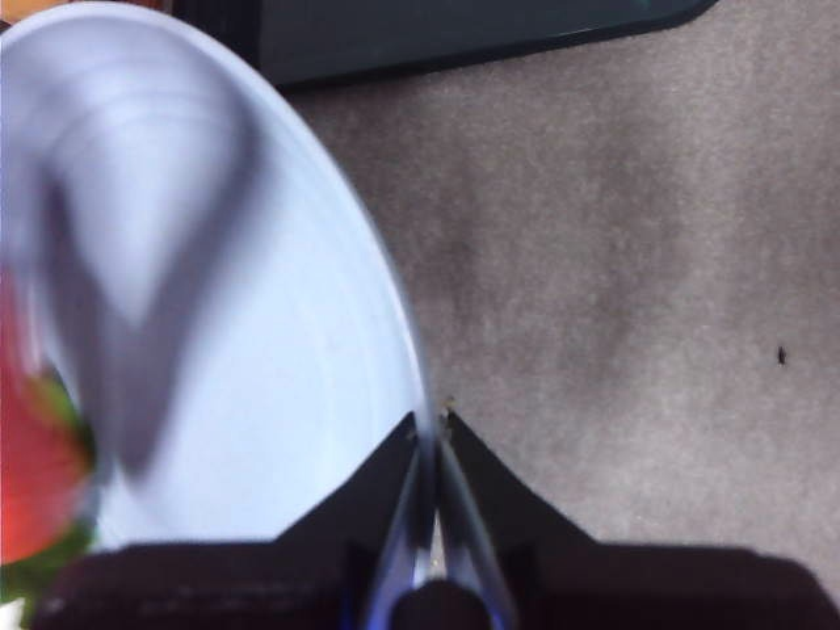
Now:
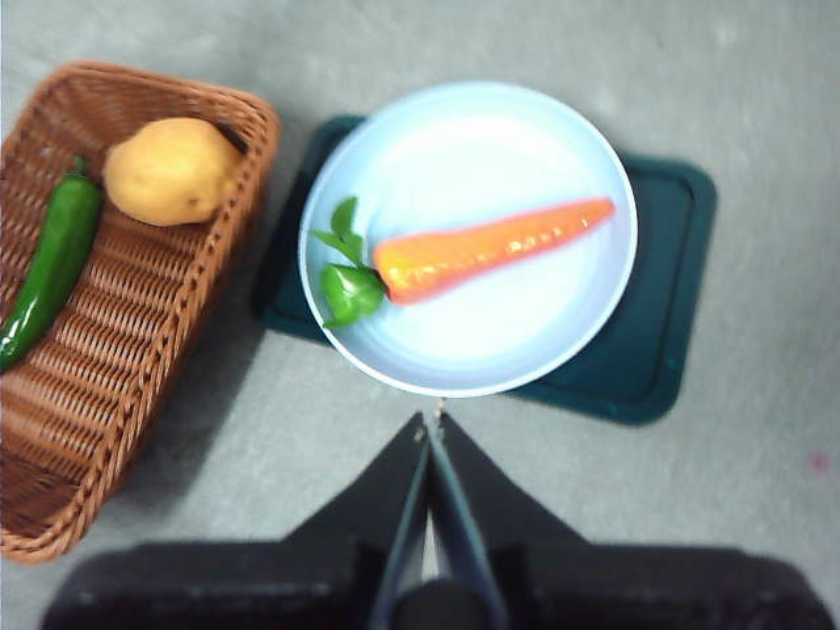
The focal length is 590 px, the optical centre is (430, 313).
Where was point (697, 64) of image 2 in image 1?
out of view
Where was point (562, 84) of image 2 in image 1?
out of view
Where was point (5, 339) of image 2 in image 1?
out of view
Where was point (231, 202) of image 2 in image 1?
out of view
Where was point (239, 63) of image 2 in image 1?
out of view
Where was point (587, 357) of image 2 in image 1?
out of view
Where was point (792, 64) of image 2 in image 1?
out of view
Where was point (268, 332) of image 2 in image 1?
hidden
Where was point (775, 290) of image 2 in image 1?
out of view
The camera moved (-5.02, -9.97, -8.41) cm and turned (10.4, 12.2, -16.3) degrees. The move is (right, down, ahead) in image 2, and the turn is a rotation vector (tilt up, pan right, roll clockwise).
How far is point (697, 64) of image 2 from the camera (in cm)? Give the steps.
Match in image 1: out of view, so can't triangulate
Estimated depth ≈ 38.5 cm
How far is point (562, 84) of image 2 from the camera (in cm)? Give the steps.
Match in image 1: out of view, so can't triangulate
Estimated depth ≈ 40.2 cm
